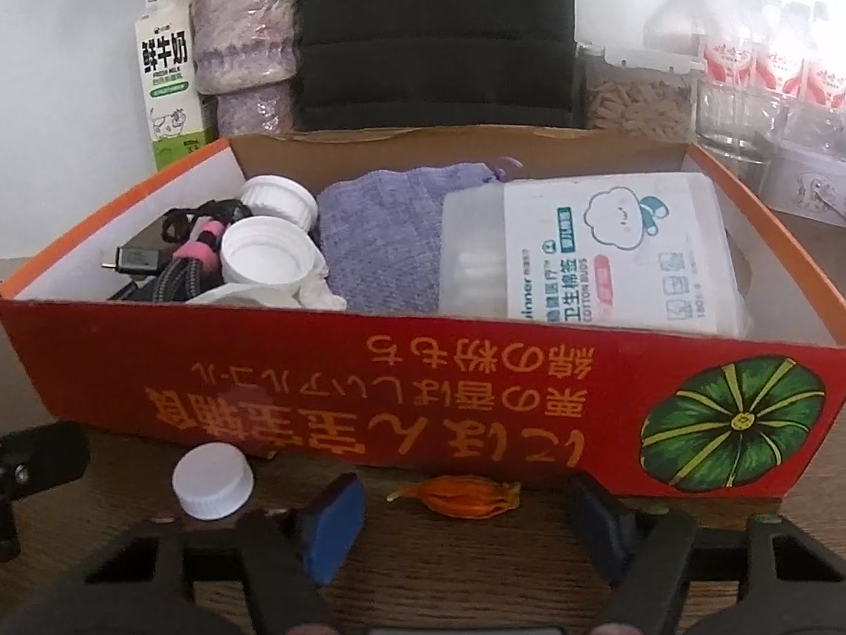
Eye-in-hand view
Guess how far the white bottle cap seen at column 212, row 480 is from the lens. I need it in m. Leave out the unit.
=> 0.162
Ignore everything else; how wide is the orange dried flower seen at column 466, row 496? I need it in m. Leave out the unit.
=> 0.014
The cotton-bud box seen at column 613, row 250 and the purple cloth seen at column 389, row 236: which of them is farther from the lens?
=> purple cloth
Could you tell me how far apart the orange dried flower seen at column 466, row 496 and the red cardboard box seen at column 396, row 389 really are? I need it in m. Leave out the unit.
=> 0.042
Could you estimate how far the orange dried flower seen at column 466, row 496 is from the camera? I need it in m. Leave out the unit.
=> 0.161
